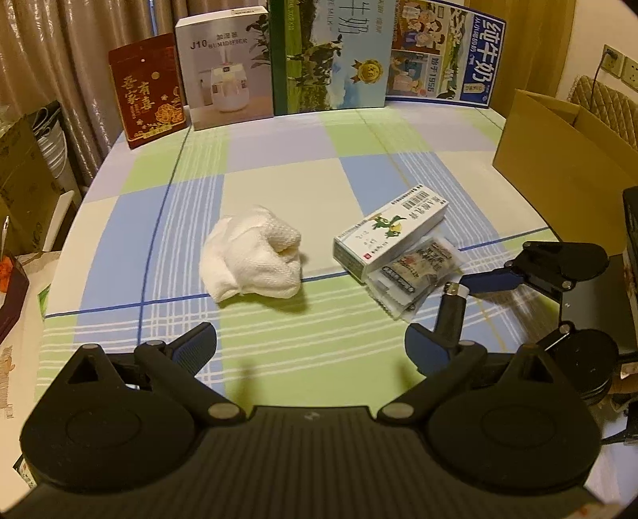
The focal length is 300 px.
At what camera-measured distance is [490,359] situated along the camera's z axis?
8.0 centimetres

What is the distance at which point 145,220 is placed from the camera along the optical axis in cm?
29.6

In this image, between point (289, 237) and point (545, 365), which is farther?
point (289, 237)

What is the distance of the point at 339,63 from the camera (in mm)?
405

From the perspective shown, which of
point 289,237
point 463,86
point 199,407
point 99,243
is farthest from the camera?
point 463,86

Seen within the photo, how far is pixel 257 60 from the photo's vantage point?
0.371 meters

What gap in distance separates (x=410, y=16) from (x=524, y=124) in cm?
28.8

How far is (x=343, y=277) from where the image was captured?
0.252m

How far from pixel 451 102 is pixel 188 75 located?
20.10 inches

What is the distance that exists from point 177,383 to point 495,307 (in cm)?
25.5

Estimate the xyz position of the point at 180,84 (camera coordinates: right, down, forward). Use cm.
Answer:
(-20.3, -26.3, 37.8)

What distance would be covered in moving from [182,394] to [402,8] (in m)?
0.584

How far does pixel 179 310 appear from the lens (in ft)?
0.746

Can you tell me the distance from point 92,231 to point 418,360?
35.8 centimetres

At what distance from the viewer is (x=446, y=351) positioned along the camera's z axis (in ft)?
0.318

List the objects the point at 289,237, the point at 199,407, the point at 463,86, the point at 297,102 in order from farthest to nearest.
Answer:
the point at 463,86 > the point at 297,102 > the point at 289,237 > the point at 199,407

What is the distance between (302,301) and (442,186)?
230 mm

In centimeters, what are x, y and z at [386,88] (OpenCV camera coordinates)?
(13.3, -29.2, 45.9)

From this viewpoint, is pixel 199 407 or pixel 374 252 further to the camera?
pixel 374 252

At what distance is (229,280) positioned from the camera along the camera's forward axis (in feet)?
0.713

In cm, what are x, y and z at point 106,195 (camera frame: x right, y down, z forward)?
(-27.6, -7.9, 32.8)

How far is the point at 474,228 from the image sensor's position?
29.0cm
